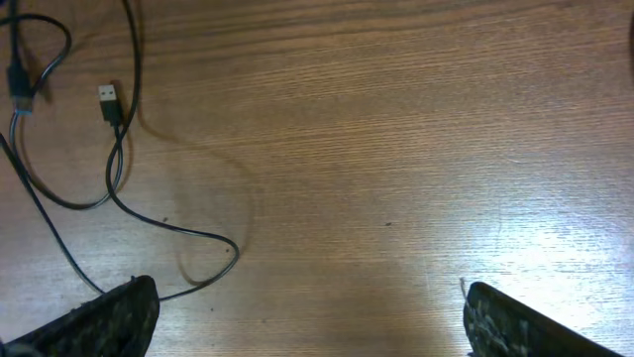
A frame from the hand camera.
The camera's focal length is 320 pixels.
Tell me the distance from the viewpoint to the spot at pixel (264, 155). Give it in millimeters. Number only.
268

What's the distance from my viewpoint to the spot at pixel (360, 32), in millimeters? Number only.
240

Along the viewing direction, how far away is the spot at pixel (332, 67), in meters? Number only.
0.247

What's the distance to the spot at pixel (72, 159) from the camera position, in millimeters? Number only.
295

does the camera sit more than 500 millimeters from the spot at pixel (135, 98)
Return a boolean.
False

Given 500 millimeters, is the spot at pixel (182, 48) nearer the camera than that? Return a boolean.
True

